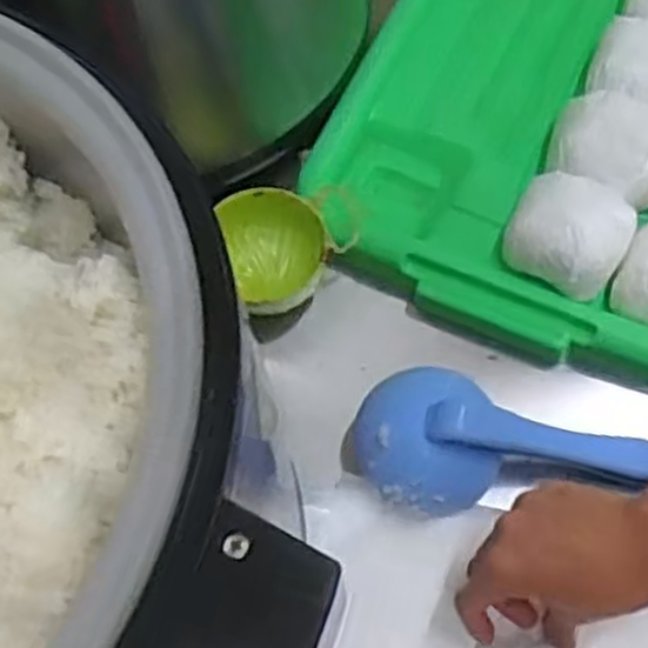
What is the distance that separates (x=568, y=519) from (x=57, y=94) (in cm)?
31.7

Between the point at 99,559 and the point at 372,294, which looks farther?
the point at 372,294

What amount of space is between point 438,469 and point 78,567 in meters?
0.312

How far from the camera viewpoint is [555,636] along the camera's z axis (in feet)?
1.734

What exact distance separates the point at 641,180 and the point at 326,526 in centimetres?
31.8

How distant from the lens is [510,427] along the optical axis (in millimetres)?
546

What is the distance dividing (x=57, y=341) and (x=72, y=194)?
11.4cm

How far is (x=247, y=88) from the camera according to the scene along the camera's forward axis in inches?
25.98

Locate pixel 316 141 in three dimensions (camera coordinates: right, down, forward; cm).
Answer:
(-0.5, -14.3, 71.6)

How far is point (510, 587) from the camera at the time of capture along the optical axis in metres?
0.466

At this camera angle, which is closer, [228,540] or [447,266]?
[228,540]

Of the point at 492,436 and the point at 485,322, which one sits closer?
the point at 492,436

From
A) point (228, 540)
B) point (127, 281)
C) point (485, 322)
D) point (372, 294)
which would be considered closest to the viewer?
point (228, 540)

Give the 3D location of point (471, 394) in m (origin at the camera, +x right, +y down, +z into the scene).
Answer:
(0.092, 0.044, 0.562)

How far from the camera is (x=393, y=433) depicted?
0.556 meters

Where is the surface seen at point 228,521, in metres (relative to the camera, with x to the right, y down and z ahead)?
(-0.029, 0.060, 0.280)

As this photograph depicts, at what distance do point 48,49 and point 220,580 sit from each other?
208 millimetres

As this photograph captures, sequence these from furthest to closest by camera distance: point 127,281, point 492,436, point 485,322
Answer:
point 485,322
point 492,436
point 127,281

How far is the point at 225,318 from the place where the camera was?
31.6 centimetres

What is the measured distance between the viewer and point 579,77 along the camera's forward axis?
0.698m

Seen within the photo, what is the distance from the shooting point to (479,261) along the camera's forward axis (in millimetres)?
630

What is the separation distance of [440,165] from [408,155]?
1.02 inches

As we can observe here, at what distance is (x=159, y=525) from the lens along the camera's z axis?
282mm
